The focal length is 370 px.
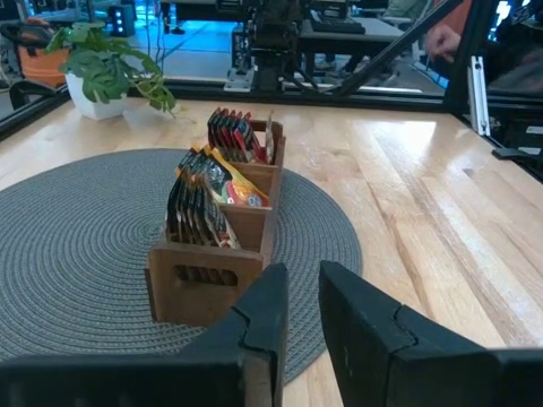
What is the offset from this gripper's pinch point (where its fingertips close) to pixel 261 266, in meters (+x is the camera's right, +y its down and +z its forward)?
(-0.014, 0.018, 0.115)

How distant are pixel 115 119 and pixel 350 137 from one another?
0.36 meters

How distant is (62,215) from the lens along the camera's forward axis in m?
0.34

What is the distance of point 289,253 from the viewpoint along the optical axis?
31.2 centimetres

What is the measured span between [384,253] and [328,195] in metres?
0.10

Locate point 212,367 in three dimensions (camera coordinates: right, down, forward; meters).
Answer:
(-0.006, 0.016, 0.035)

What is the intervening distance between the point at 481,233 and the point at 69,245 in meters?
0.38

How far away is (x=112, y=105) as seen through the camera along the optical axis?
572 millimetres

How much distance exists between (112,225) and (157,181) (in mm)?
86

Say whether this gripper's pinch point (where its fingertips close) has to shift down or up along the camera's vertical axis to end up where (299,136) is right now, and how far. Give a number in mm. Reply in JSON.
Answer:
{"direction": "up", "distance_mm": 117}

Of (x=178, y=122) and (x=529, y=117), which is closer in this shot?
(x=178, y=122)

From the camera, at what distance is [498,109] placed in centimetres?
70.9

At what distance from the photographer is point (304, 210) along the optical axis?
1.210 ft

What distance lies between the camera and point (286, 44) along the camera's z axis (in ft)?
2.19

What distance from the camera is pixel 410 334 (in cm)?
6.3

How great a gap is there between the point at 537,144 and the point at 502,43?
24.9 centimetres

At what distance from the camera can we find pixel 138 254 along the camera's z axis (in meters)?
0.30

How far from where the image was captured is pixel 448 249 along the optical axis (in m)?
0.33

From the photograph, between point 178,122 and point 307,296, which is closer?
point 307,296

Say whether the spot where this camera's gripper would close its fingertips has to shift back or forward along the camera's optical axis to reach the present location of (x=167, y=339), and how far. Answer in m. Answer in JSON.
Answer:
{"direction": "forward", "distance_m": 0.125}

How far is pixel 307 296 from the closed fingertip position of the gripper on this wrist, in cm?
17.1

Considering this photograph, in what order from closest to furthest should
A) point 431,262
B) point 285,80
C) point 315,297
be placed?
point 315,297 → point 431,262 → point 285,80

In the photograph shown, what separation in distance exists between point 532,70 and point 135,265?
86.9 centimetres

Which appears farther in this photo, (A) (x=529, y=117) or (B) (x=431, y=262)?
(A) (x=529, y=117)

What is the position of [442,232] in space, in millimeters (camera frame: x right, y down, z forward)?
(163, 28, 350)

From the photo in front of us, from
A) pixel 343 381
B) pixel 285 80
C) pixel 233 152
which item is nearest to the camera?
pixel 343 381

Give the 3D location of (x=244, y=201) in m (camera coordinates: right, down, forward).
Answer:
(-0.023, -0.001, 0.313)
